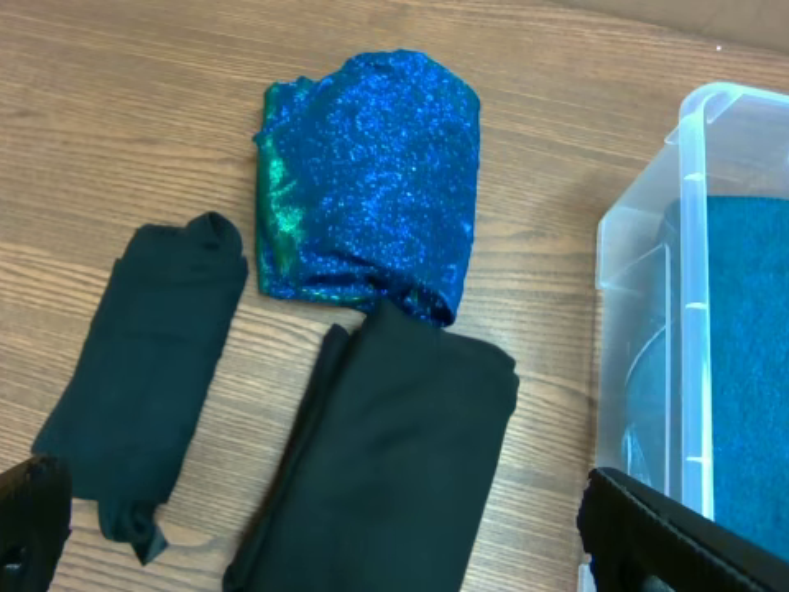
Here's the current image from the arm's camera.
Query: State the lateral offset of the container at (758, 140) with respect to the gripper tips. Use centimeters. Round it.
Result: That's 28 centimeters right.
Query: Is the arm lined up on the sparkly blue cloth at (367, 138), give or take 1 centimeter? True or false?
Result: false
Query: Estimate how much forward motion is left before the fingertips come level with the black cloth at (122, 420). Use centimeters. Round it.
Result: Roughly 21 centimeters ahead of the tips.
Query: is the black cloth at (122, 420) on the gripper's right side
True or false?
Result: false
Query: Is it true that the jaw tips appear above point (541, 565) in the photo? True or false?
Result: True.
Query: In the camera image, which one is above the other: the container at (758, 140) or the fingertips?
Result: In the camera image, the container at (758, 140) is above the fingertips.
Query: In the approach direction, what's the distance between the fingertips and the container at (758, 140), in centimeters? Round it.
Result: 28 centimeters forward.
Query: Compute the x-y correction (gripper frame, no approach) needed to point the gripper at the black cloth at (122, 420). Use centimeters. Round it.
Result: Go 13 centimeters left and 16 centimeters down.
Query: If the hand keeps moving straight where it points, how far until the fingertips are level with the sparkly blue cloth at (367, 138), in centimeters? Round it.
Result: 32 centimeters more.
